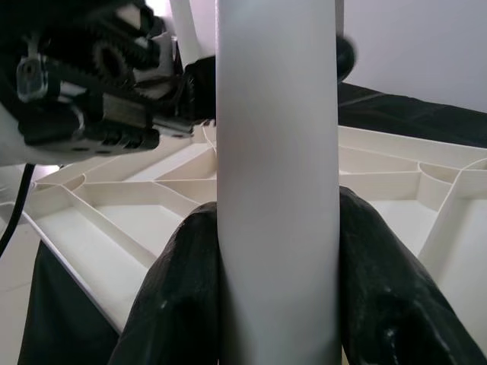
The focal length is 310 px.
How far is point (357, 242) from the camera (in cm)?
6.1
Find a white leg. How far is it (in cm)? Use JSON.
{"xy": [276, 62], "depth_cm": 6.1}
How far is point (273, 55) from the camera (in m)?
0.062
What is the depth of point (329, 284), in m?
0.062
